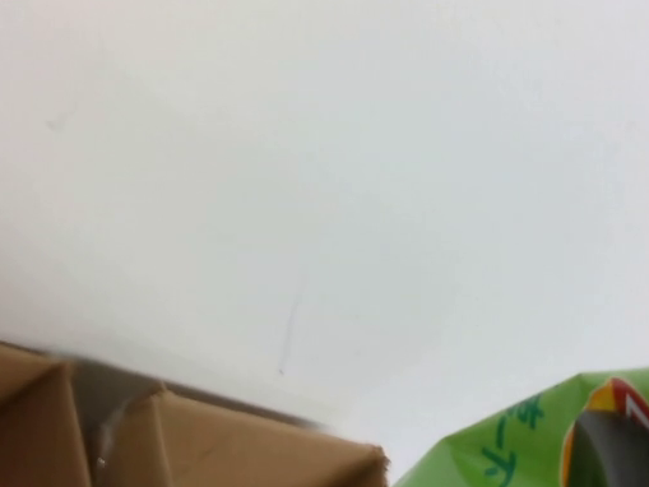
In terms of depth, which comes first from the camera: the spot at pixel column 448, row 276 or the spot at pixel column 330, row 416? The spot at pixel column 448, row 276 is nearer the lens.
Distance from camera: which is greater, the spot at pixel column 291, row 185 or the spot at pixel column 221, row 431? The spot at pixel column 221, row 431 is the farther one.
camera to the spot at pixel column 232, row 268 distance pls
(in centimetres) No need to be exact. 42 centimeters, roughly.
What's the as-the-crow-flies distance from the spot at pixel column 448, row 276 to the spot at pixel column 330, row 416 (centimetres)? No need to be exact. It's about 17 centimeters.
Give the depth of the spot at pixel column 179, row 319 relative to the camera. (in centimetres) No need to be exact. Estimated at 44 centimeters.
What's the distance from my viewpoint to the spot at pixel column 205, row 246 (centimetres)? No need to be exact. About 40 centimeters from the camera.
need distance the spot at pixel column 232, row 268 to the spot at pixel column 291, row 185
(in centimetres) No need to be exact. It's about 7 centimeters.
